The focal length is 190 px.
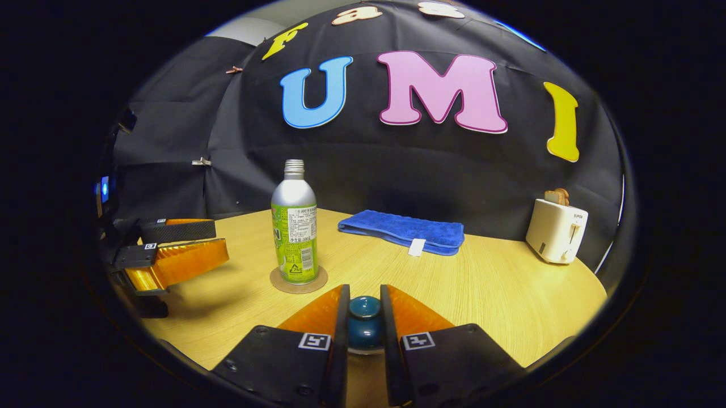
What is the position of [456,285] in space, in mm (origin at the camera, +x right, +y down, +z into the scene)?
(171, 161, 281)

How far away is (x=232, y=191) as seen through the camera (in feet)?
2.67

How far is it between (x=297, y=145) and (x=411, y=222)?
58.7 centimetres

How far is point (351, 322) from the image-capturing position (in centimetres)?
9.6

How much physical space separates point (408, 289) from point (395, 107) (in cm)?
57.0

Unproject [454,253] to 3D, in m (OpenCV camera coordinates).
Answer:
(0.231, 0.129, 0.414)

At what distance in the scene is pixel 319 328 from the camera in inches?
3.03

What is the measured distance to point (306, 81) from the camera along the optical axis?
22.15 inches

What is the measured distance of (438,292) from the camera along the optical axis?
266 millimetres

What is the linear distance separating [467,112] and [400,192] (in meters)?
0.38

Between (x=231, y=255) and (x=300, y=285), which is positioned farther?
(x=231, y=255)

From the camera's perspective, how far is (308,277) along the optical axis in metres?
0.28

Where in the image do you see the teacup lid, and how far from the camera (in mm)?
[364, 320], 97 mm

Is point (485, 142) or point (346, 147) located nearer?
point (485, 142)

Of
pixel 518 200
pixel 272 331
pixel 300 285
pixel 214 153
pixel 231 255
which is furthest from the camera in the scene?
pixel 214 153

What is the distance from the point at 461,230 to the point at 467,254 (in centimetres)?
13.9

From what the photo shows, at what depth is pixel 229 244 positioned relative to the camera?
37.6 centimetres

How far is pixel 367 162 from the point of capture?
620 millimetres
